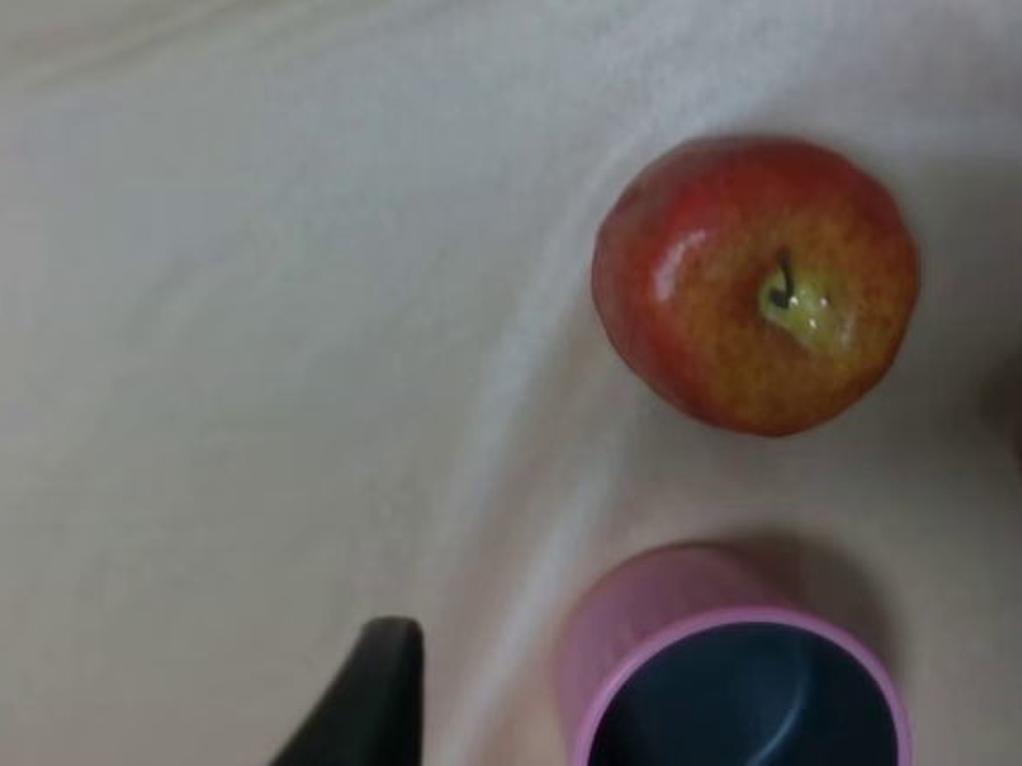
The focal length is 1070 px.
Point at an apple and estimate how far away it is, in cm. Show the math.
Pixel: (754, 272)
Endpoints: (626, 190), (886, 369)
Apparent size = sqrt((886 - 626)^2 + (369 - 190)^2) = 316 px
True size: about 7.6 cm
Distance = focal length * true size / apparent size = 1070 * 7.6 / 316 = 25.7 cm
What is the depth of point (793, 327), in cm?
25.2
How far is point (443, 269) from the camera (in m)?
0.303
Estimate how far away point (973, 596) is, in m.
0.332
